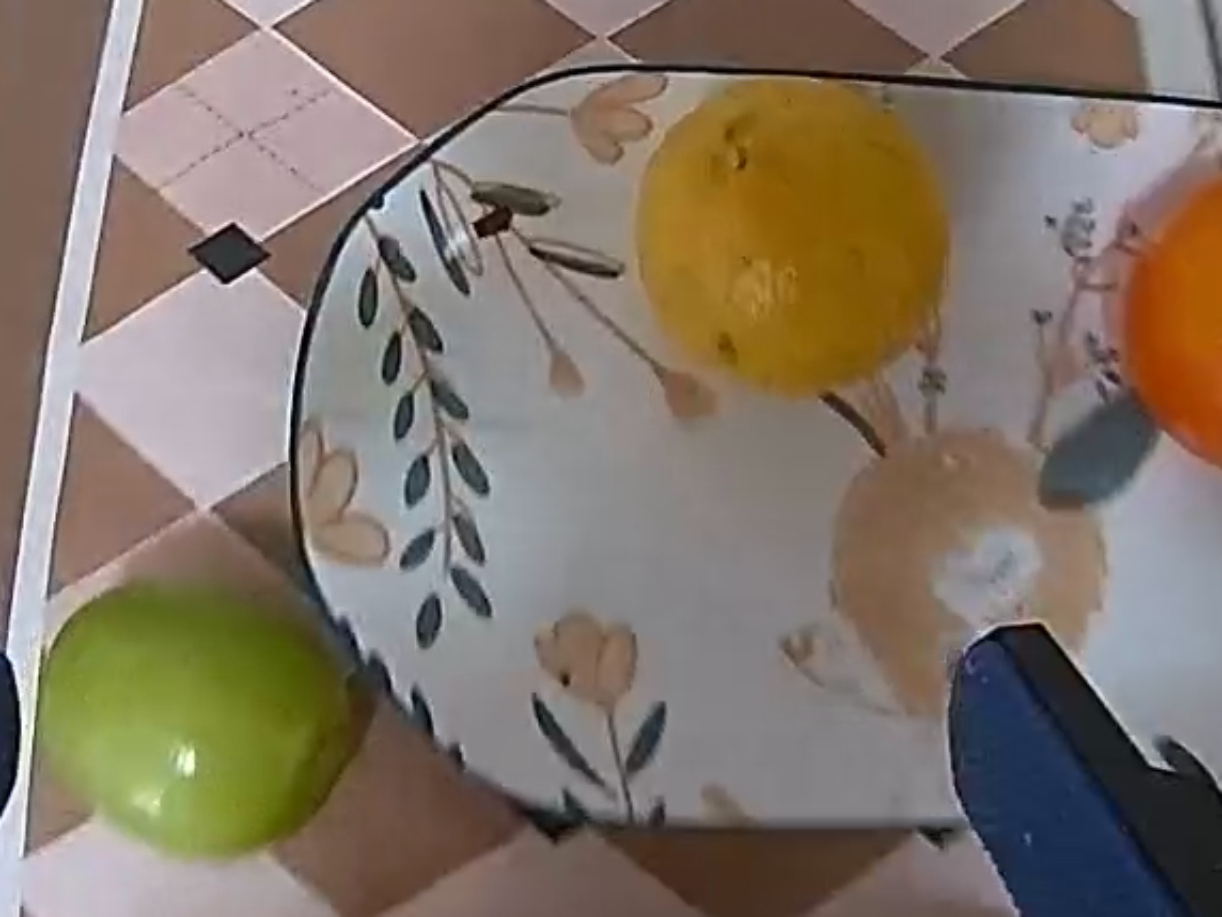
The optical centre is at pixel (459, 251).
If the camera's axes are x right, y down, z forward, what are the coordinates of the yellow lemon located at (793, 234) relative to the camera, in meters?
(0.056, -0.007, 0.231)

